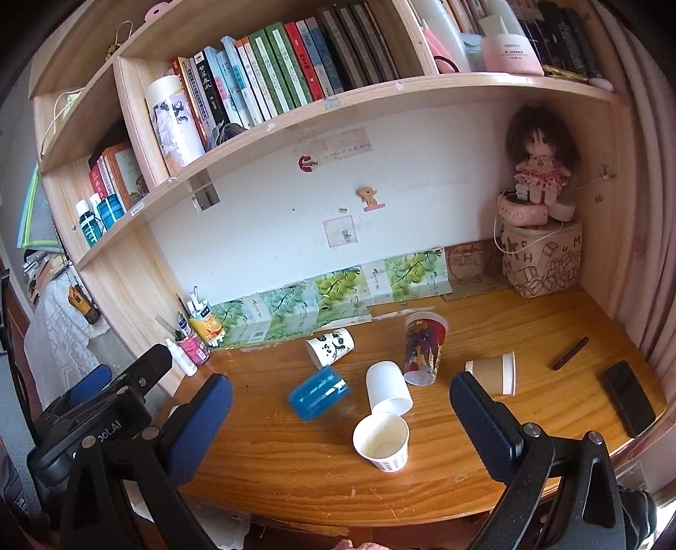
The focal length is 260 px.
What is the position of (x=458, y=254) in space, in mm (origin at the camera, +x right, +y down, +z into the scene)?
(299, -56, 605)

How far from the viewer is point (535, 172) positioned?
39.5cm

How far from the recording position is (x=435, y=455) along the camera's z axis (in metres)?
0.290

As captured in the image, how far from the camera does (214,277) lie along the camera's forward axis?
710mm

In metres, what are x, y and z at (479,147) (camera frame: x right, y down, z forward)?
(0.311, -0.293, 0.475)

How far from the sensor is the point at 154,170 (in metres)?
0.287

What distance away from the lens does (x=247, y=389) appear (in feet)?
1.745

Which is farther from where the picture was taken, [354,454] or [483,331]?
[483,331]

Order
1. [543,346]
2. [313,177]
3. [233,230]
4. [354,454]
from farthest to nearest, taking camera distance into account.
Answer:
[233,230], [313,177], [543,346], [354,454]

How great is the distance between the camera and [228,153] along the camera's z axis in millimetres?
265

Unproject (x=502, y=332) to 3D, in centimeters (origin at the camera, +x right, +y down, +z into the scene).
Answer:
(32.8, 10.8, 43.8)

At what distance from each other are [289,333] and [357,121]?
535 millimetres

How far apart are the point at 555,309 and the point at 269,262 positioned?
708mm

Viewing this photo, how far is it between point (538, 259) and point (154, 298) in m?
0.973

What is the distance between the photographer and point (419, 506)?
0.228m

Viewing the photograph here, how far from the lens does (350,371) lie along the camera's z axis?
0.494 meters

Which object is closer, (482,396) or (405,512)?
(482,396)

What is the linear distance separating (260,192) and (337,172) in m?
0.186

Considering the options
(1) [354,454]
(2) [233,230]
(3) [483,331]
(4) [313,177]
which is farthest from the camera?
(2) [233,230]

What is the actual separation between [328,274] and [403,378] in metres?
0.351

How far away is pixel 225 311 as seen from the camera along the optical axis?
30.19 inches

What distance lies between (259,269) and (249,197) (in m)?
0.199
